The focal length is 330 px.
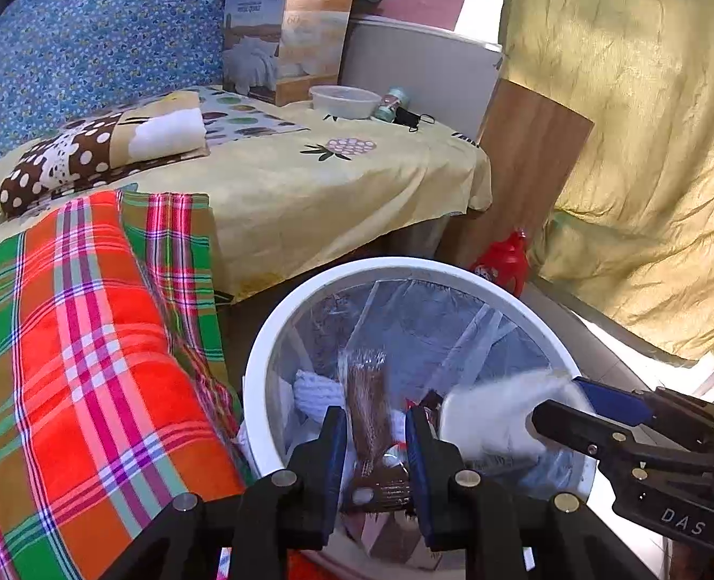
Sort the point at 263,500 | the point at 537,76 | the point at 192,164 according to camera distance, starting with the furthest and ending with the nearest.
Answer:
the point at 537,76 → the point at 192,164 → the point at 263,500

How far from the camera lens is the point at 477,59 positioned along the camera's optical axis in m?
0.742

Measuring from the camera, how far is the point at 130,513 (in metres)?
0.097

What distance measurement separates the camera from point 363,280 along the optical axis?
25.6 centimetres

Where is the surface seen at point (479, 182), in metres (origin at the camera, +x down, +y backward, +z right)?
(-0.313, -0.856, 0.338)

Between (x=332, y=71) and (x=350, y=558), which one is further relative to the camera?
(x=332, y=71)

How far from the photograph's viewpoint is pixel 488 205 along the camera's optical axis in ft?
3.032

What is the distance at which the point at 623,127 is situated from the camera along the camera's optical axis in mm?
585

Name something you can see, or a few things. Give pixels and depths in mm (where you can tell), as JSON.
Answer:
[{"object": "red-green plaid blanket", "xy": [88, 356]}, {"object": "white round bin", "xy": [437, 268], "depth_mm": 269}, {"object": "brown snack wrapper", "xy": [368, 398]}]

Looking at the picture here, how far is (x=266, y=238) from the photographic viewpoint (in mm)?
519

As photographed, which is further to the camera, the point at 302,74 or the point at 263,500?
the point at 302,74

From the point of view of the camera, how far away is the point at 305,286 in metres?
0.226

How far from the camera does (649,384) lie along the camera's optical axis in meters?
0.762

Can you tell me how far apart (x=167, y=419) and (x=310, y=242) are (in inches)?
18.92

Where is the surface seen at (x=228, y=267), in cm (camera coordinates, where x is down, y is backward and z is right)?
(-3.9, -49.8, -20.4)

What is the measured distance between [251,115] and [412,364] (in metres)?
0.862

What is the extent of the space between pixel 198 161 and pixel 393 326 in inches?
19.65

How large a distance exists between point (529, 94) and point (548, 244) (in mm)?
452
